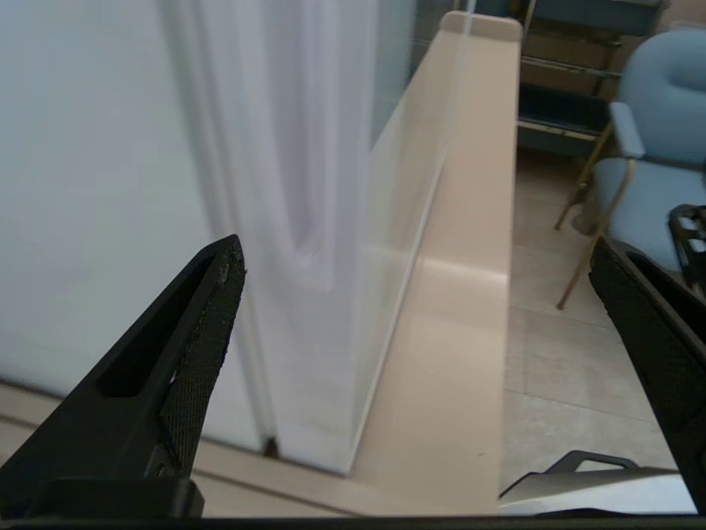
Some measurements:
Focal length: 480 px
between the point at (274, 338) and the point at (387, 403) which is further from camera the point at (387, 403)
If you measured from the camera, would the point at (562, 465) or the point at (436, 387) be closer? the point at (436, 387)
Depth difference? the point at (617, 372) vs. the point at (47, 159). about 1337 millimeters
i need the depth for the point at (309, 461) about 265 millimeters
Can you measure the point at (47, 159) to the point at (562, 465)? about 1146 millimeters
How much distance lies between the point at (274, 338) and the point at (436, 387), point to point? about 182 millimeters
